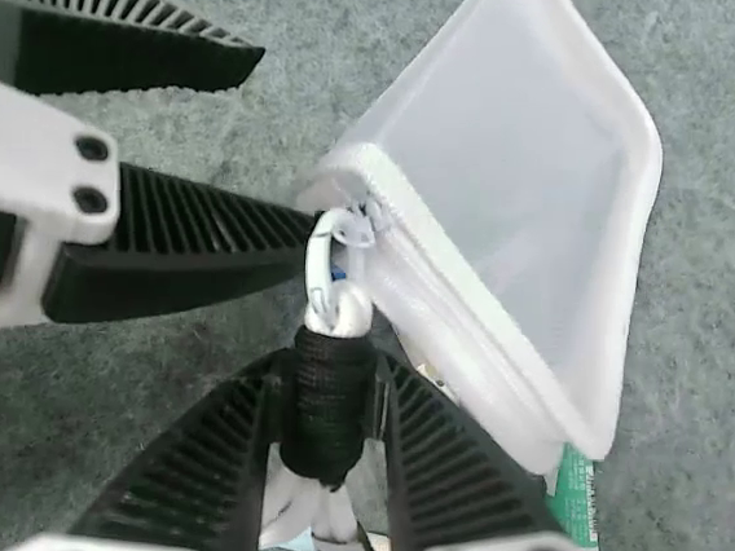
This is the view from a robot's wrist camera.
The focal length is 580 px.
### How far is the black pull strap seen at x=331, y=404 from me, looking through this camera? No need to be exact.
0.12 meters

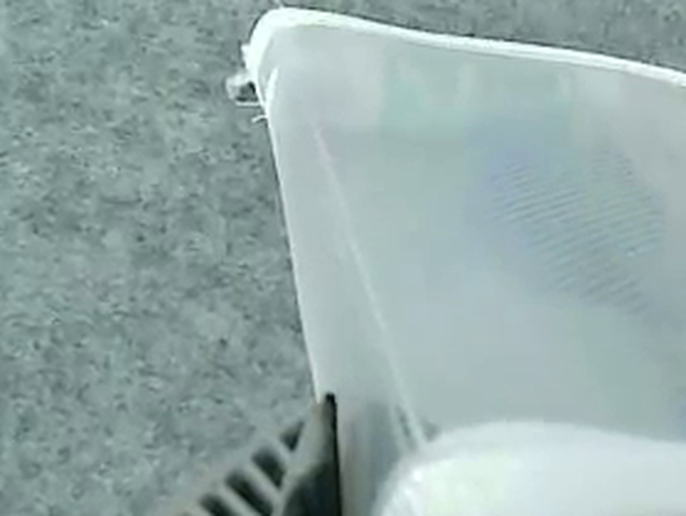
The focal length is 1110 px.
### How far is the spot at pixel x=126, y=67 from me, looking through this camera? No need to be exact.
0.32 meters

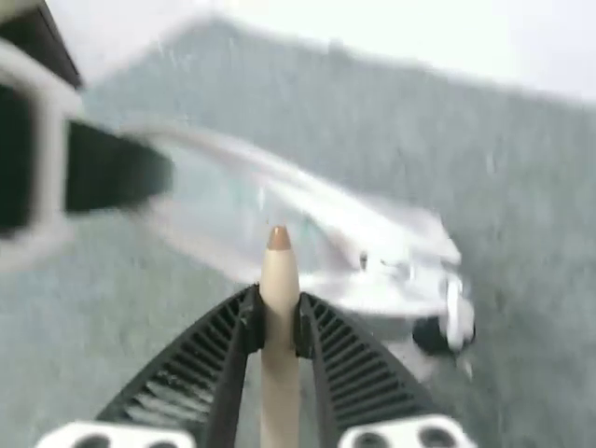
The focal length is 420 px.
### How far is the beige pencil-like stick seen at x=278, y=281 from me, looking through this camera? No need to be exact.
0.13 meters

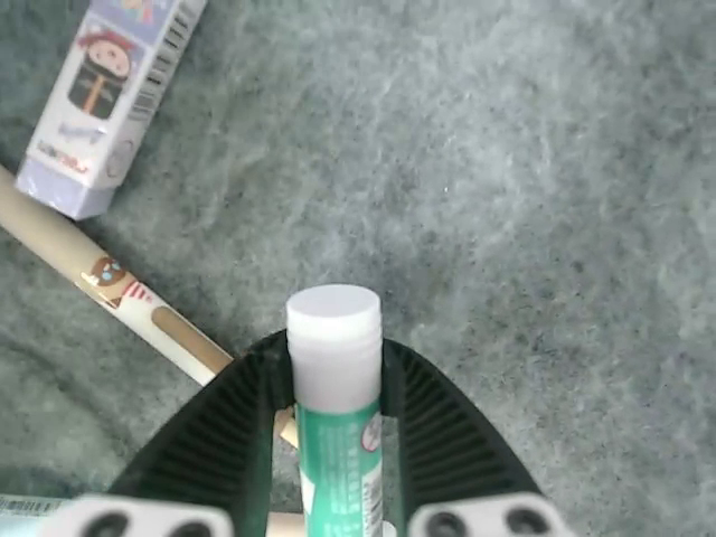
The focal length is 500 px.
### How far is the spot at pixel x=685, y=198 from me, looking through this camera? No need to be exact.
0.14 meters

